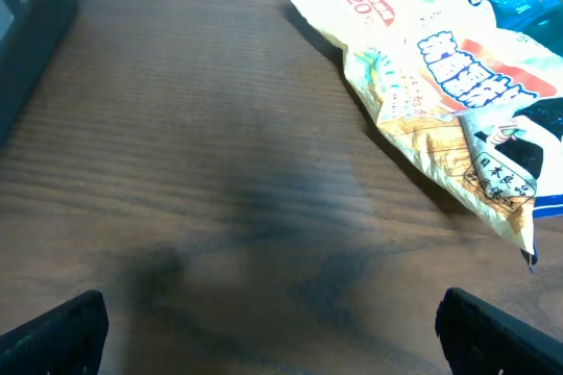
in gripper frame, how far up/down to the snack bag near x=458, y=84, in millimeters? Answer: 41 mm up.
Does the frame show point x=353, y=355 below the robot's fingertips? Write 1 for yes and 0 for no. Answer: 1.
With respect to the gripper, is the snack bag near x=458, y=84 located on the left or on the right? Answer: right
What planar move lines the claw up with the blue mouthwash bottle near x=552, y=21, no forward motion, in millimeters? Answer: 190 mm to the right and 74 mm up.
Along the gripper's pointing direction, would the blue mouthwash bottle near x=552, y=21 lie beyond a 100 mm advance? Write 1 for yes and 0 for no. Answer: 1
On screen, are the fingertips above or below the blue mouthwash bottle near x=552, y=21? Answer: Below.
